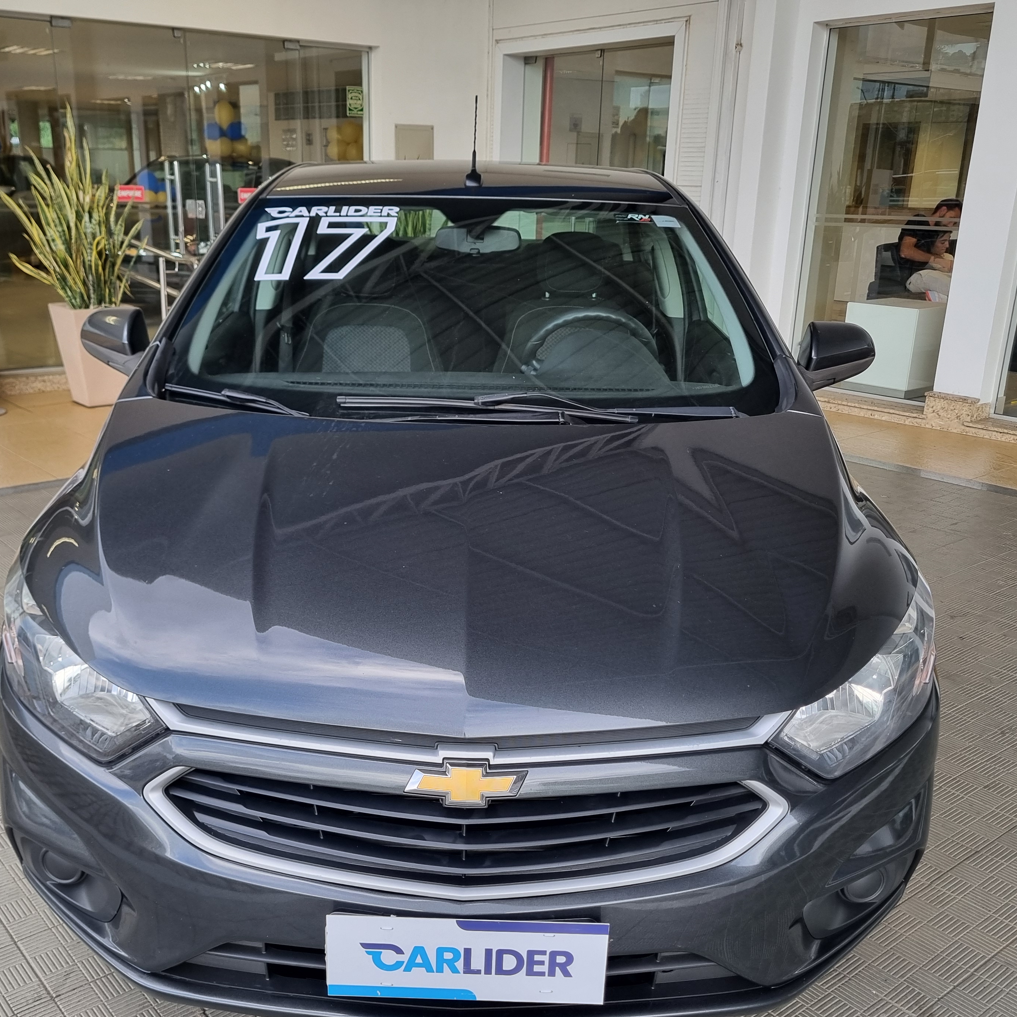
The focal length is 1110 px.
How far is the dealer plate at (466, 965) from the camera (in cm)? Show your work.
Edge pixels: (324, 954), (606, 963)
Physical size ~ 40.4 cm
Size in pixels = sqrt((606 - 324)**2 + (963 - 954)**2) = 282 px
Distance from the camera = focal length * physical size / size in pixels = 1110 * 40.4 / 282 = 159.0 cm
